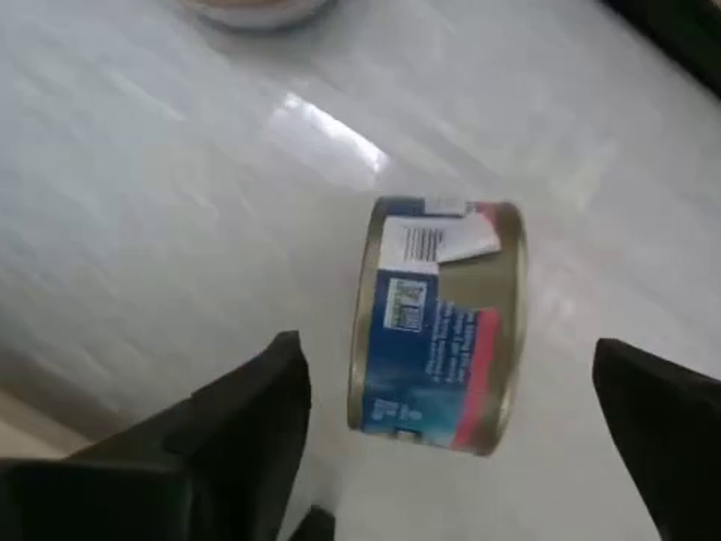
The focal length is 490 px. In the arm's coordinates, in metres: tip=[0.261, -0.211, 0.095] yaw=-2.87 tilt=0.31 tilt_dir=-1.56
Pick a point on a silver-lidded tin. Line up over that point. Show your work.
Silver-lidded tin: pixel (439, 320)
Going straight down, the gripper lands at: (455, 350)
Error right in the picture ≈ -0.004 m
Error up in the picture ≈ 0.006 m
Picture right, in the arm's axes = (cos(yaw), sin(yaw)) = (cos(-2.87), sin(-2.87)) = (-0.963, -0.268)
Picture up, in the arm's axes = (-sin(yaw), cos(yaw)) = (0.268, -0.963)
Move = error right × picture right + error up × picture up = -0.004 × (-0.963, -0.268) + 0.006 × (0.268, -0.963) = (0.005, -0.005) m
Target = tip + move = (0.261, -0.211) + (0.005, -0.005) = (0.266, -0.216) m
Length of the move = √(0.005² + (-0.005)²) = 0.007 m
Lined up to begin with (within 0.02 m)? 0.007 < 0.02, so yes
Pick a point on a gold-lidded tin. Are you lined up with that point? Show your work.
Gold-lidded tin: pixel (478, 283)
Going straight down, the gripper lands at: (455, 350)
Error right in the picture ≈ 0.005 m
Error up in the picture ≈ 0.015 m
Picture right, in the arm's axes = (cos(yaw), sin(yaw)) = (cos(-2.87), sin(-2.87)) = (-0.963, -0.268)
Picture up, in the arm's axes = (-sin(yaw), cos(yaw)) = (0.268, -0.963)
Move = error right × picture right + error up × picture up = 0.005 × (-0.963, -0.268) + 0.015 × (0.268, -0.963) = (-0.001, -0.016) m
Target = tip + move = (0.261, -0.211) + (-0.001, -0.016) = (0.260, -0.227) m
Length of the move = √((-0.001)² + (-0.016)²) = 0.016 m
Lined up (within 0.02 m)? 0.016 < 0.02, so yes
